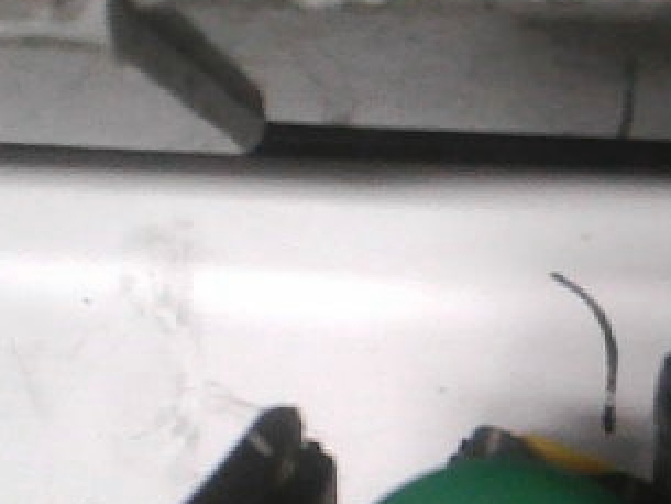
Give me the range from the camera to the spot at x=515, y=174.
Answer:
~191 mm
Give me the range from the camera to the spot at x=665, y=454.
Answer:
~106 mm
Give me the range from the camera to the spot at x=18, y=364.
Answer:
~209 mm
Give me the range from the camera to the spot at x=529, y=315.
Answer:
~186 mm
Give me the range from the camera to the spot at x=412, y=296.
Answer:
~192 mm
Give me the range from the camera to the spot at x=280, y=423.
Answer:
~109 mm
